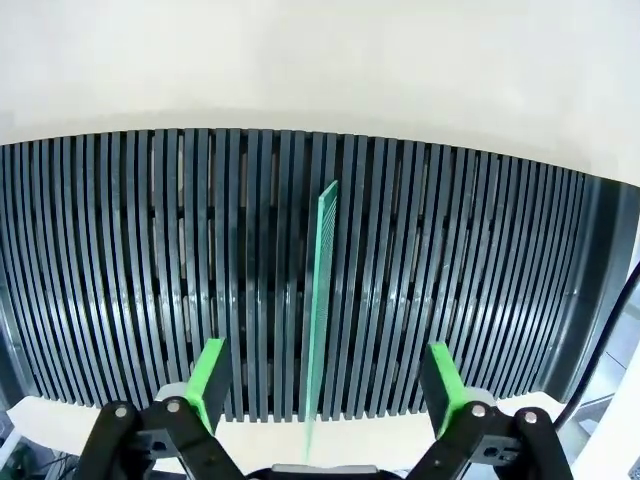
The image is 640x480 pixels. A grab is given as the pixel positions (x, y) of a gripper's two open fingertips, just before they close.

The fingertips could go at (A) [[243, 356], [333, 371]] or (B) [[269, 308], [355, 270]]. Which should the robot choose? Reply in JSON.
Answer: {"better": "B", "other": "slips"}

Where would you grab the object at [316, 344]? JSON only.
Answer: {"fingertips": [[289, 300], [343, 302]]}

